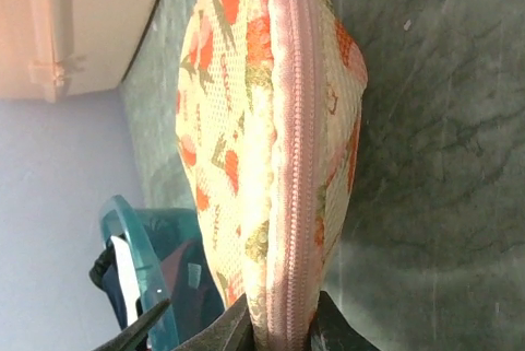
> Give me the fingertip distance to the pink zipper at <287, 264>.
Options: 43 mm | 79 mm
43 mm
